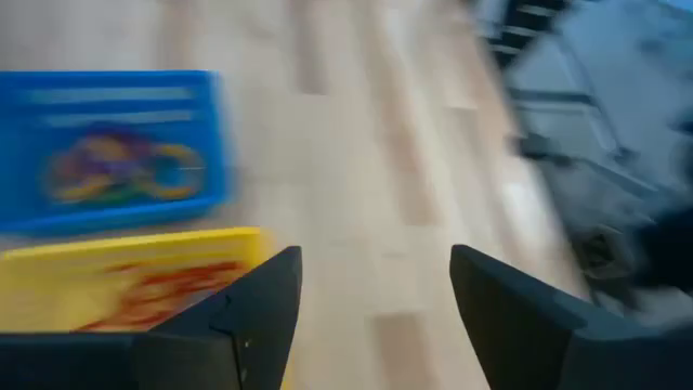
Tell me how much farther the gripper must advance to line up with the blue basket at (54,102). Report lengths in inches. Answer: 7 in
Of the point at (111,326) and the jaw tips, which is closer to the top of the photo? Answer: the jaw tips
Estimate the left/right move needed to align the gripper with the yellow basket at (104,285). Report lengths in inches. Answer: left by 7 in
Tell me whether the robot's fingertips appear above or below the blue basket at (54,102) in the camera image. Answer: below
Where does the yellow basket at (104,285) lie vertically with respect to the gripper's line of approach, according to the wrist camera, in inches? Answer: down by 3 in
